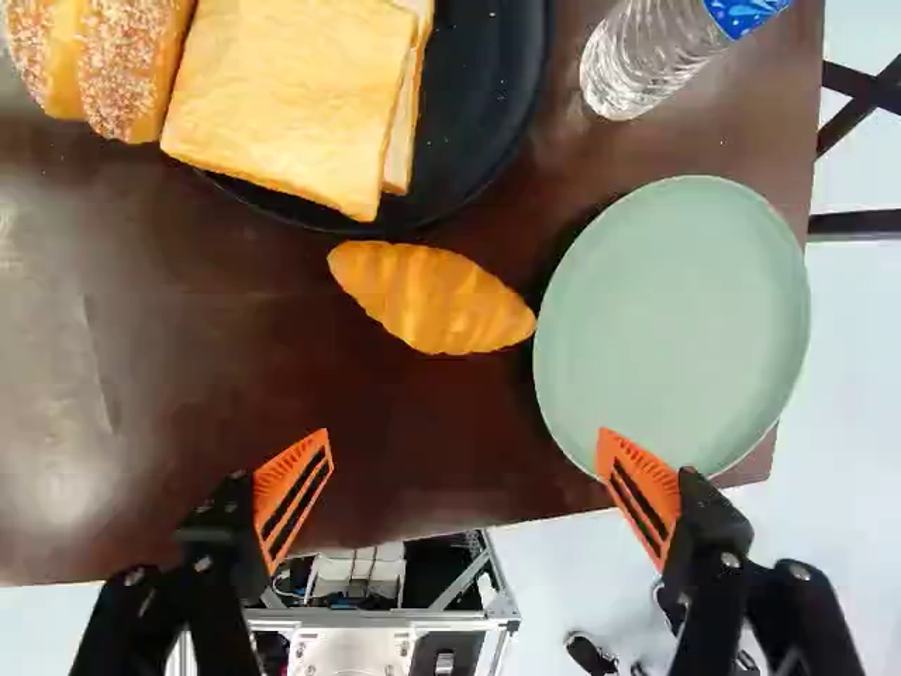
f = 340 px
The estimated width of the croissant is 6.2 cm.
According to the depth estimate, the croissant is 20.1 cm from the camera.
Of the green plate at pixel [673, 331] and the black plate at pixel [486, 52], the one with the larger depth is the green plate.
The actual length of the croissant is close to 12.2 cm.
